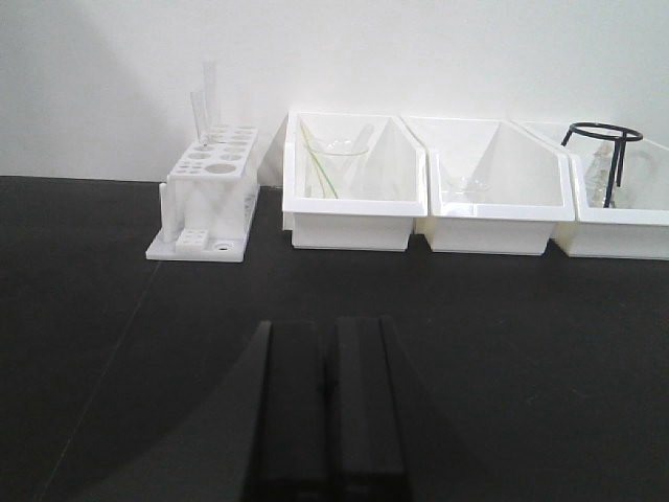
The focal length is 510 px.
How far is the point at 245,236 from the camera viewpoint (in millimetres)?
583

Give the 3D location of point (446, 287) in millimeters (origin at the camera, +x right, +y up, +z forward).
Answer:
(126, -59, 520)

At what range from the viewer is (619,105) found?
74.7 centimetres

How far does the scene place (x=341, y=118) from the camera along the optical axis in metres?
0.731

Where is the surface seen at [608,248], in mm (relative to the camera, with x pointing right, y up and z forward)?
(328, -23, 594)

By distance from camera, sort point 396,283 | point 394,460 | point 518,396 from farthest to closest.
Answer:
point 396,283 > point 518,396 > point 394,460

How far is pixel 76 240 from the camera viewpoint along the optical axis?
1.897 ft

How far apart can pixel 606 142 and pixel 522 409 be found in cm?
40.2

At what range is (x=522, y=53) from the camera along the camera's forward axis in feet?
2.331

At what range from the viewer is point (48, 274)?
50.7 cm

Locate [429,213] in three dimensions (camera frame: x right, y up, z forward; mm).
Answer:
(117, 16, 561)

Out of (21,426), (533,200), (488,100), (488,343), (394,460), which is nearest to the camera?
(394,460)

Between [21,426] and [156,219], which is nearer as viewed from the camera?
[21,426]

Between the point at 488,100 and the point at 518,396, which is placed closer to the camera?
the point at 518,396

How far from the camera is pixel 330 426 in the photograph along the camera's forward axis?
8.1cm

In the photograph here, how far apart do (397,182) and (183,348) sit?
0.340 metres

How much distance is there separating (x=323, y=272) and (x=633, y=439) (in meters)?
0.297

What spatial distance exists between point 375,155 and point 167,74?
1.012ft

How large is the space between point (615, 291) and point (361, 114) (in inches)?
15.38

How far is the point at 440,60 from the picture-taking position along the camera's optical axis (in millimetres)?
710

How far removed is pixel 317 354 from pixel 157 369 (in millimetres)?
324

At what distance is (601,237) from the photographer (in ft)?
1.920

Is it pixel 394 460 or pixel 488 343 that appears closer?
pixel 394 460
